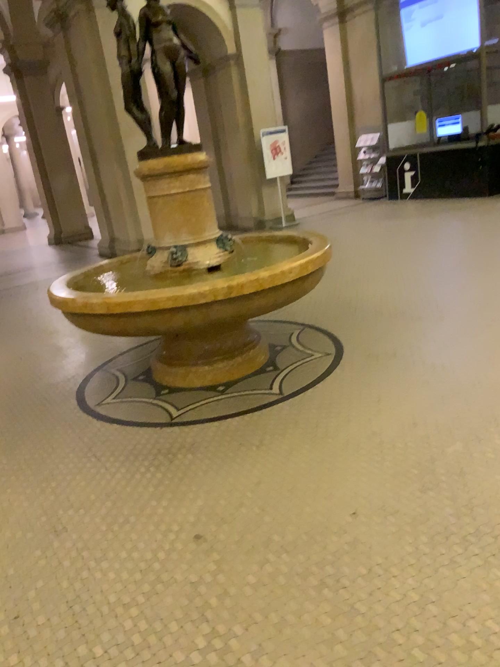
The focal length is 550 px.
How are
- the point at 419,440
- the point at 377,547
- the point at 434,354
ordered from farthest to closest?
the point at 434,354 → the point at 419,440 → the point at 377,547

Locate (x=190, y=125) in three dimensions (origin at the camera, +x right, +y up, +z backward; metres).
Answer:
(-0.38, 1.31, -3.60)

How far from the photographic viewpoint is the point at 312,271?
3438 millimetres

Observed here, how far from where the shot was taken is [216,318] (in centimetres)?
316

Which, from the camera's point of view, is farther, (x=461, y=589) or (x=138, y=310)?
(x=138, y=310)

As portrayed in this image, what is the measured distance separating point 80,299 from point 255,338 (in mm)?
1476

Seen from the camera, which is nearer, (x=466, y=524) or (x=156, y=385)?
(x=466, y=524)

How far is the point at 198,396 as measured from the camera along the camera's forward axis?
3537 mm

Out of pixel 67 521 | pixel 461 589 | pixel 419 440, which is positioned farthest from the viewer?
pixel 419 440

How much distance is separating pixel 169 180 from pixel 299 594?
8.56 ft

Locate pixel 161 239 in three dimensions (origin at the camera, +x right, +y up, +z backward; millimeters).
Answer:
(-587, 581, -3715)

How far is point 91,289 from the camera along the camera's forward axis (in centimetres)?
343

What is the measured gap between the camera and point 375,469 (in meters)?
2.50

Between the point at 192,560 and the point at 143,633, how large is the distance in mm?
342

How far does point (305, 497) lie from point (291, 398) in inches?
39.3

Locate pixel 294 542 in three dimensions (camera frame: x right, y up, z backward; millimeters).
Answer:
(174, -827, -2117)

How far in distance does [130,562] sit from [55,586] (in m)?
0.29

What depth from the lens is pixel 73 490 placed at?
271cm

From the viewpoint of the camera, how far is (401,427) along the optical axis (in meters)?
2.81

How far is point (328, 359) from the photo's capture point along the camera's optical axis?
150 inches

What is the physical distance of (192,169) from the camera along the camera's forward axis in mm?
3572

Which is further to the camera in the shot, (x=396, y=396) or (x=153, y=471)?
(x=396, y=396)

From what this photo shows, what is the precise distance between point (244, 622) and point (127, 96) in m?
3.11
